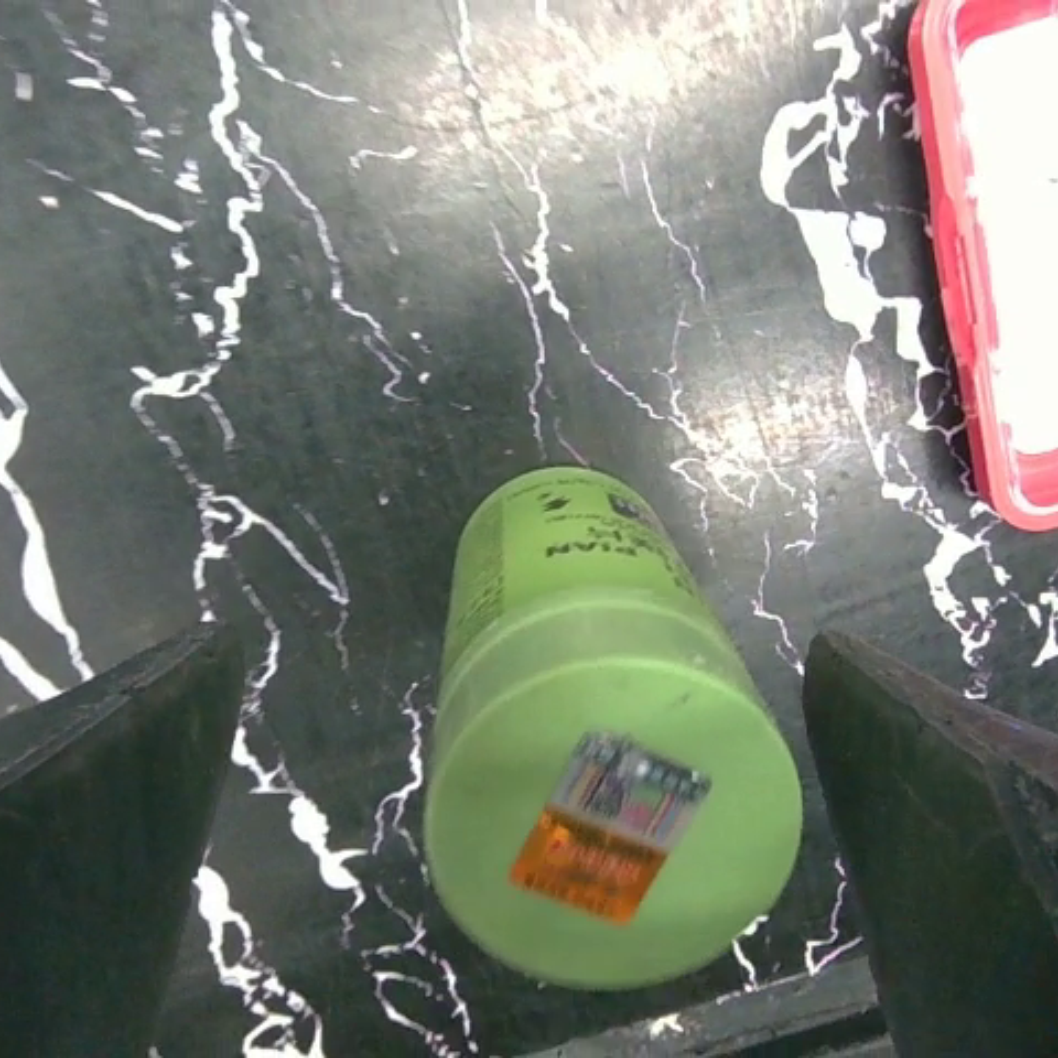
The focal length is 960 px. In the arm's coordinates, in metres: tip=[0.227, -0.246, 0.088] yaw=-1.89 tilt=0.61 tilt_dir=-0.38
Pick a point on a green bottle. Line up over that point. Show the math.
Green bottle: pixel (609, 739)
Where the gripper would land: (518, 651)
Offset right in the picture ≈ 0.010 m
Offset up in the picture ≈ 0.001 m
Picture right, in the arm's axes = (cos(yaw), sin(yaw)) = (cos(-1.89), sin(-1.89)) = (-0.314, -0.949)
Picture up, in the arm's axes = (-sin(yaw), cos(yaw)) = (0.949, -0.314)
Move = offset right × picture right + offset up × picture up = 0.010 × (-0.314, -0.949) + 0.001 × (0.949, -0.314) = (-0.002, -0.010) m
New position = tip + move = (0.227, -0.246) + (-0.002, -0.010) = (0.225, -0.256) m
Distance to move = √((-0.002)² + (-0.010)²) = 0.010 m
Lined up before moving (within 0.02 m)? 0.010 < 0.02, so yes
